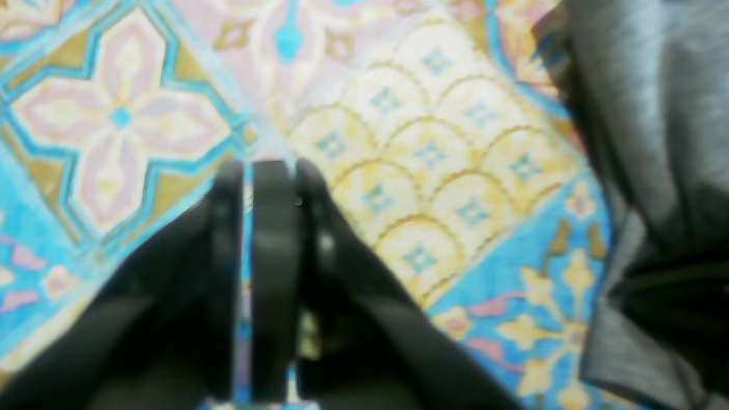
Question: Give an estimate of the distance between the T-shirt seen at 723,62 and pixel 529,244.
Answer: about 8.5cm

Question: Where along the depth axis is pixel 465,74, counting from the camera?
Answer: about 23.9cm

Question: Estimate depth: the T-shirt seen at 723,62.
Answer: about 20.8cm

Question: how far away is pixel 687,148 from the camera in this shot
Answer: about 21.2cm

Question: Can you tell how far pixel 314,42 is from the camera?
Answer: about 23.0cm

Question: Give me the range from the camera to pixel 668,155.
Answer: about 21.8cm

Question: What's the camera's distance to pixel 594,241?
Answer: about 23.6cm

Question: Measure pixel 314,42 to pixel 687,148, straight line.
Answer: about 13.8cm

